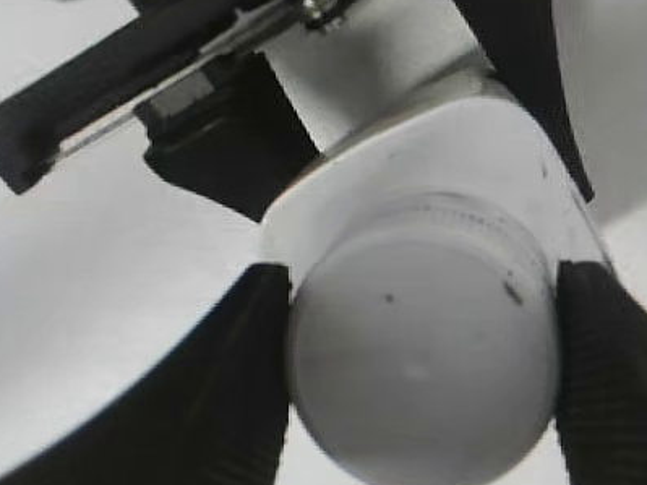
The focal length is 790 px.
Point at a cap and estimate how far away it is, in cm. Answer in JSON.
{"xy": [422, 356], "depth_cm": 10.3}
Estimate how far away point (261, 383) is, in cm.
9.9
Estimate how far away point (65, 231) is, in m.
0.248
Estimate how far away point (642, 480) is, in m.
0.081
